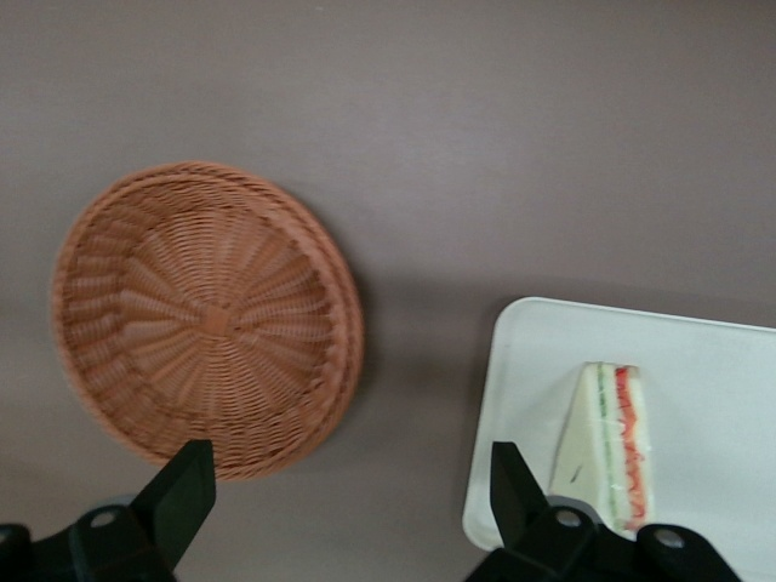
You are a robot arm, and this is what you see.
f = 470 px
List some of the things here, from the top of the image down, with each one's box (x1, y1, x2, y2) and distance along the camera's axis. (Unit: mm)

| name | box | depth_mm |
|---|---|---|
| wicker basket | [52, 162, 363, 480] | 457 |
| white tray | [463, 298, 776, 582] | 434 |

